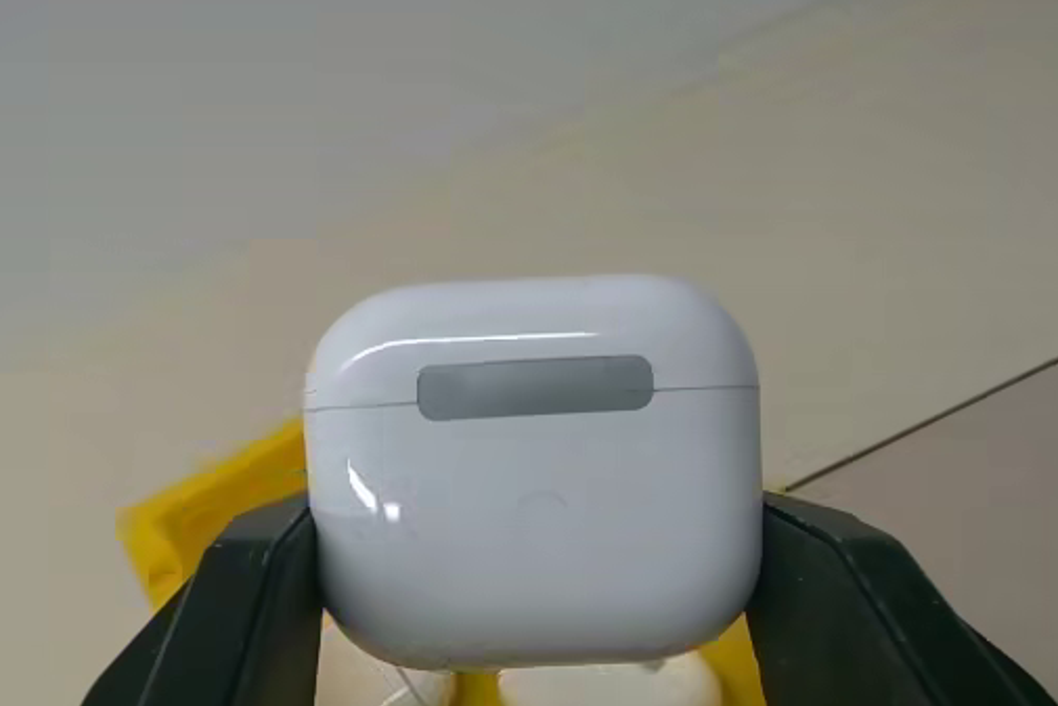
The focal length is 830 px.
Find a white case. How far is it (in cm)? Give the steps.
Location: (537, 468)
Edges: (309, 482), (759, 461)
Size in the image = sqrt((759 - 309)^2 + (482 - 461)^2) = 450 px
Real size: about 4.9 cm
Depth = focal length * real size / size in the image = 830 * 4.9 / 450 = 9.0 cm
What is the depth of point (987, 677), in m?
0.064
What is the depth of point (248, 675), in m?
0.065
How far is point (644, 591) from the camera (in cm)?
8.7
